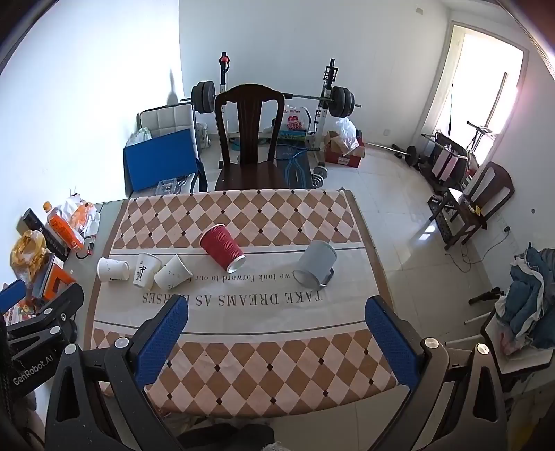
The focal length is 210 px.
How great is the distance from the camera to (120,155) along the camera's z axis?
3.170 ft

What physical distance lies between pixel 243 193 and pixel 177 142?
2.504 feet

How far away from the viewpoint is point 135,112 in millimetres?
1022

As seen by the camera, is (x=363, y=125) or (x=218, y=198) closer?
(x=218, y=198)

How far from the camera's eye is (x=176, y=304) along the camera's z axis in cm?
10.0

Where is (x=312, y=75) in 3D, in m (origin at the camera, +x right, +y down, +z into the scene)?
(0.393, -1.720, 1.801)

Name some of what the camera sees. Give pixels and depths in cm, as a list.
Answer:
- grey mug [316, 264]: 51.1 cm

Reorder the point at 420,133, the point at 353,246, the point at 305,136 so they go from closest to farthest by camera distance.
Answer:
1. the point at 353,246
2. the point at 305,136
3. the point at 420,133

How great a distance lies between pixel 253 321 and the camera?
493mm

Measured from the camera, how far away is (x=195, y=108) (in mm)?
1620

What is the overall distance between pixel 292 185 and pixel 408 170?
1.78 m

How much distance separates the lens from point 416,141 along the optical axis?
2.38m

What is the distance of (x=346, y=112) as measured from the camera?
5.690 ft

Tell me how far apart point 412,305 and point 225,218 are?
4.591 feet

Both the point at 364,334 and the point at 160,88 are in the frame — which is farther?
the point at 160,88

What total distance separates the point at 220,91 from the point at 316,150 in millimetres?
1201

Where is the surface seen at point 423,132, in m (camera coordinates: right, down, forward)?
(2.096, -1.458, 2.235)

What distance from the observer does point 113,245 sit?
0.58 meters
